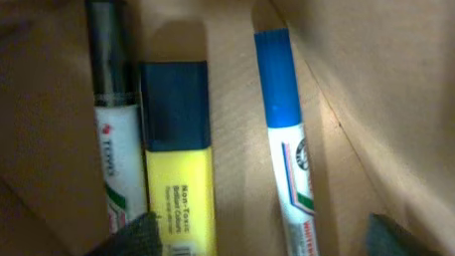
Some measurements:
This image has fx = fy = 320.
hand lateral shift for the blue-capped marker at pixel (286, 137):
0.8 centimetres to the right
forward end effector travel left to the blue-capped marker at pixel (286, 137):
4.1 centimetres
